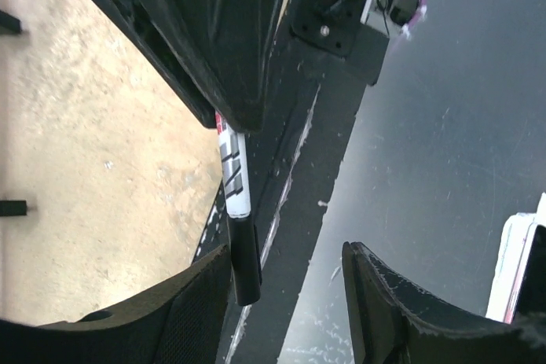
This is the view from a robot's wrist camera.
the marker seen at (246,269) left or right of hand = Left
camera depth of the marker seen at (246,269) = 14.6 cm
